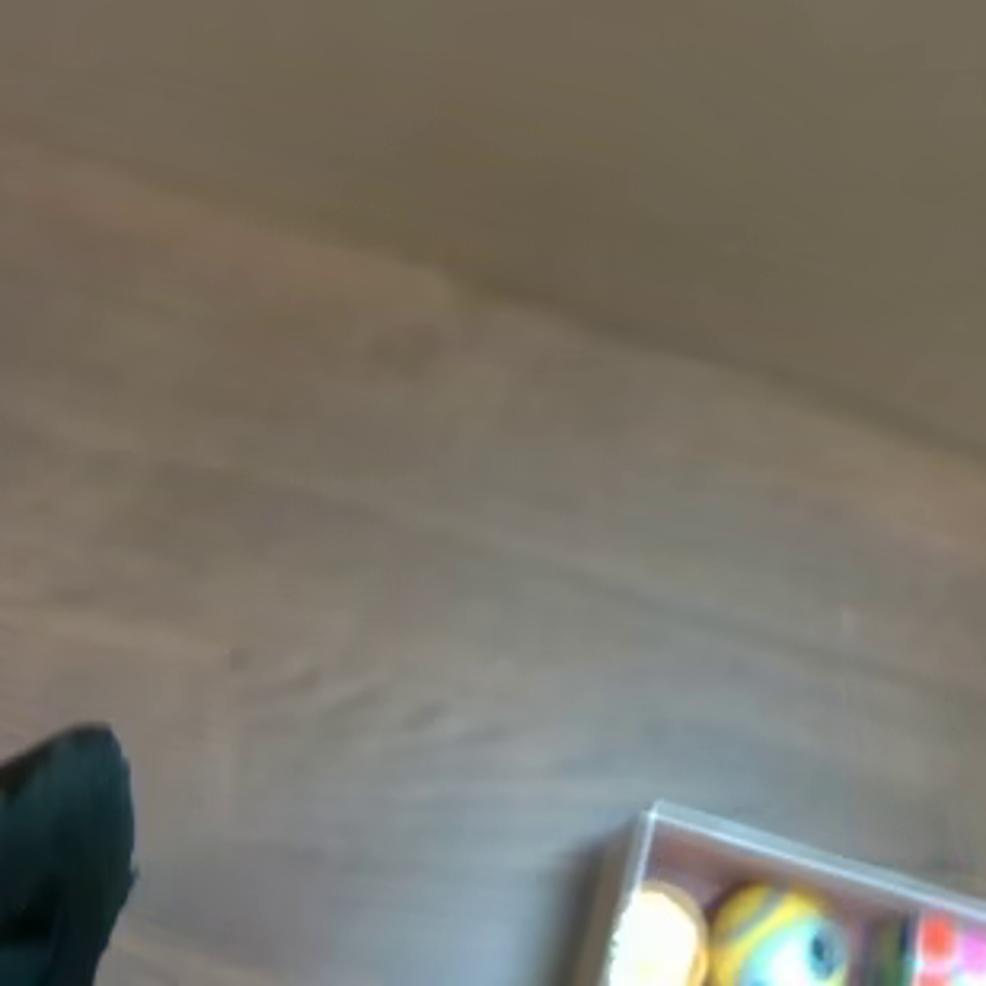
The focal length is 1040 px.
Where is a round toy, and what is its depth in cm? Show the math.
Position in the image: (776, 939)
Endpoints: (713, 934), (844, 934)
Size in the image = 844 - 713 = 131 px
Real size ≈ 5.6 cm
Distance from the camera = focal length · real size / size in the image = 1040 · 5.6 / 131 = 44.5 cm
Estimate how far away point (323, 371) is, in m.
0.58
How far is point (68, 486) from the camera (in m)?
0.51
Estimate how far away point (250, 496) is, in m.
0.53
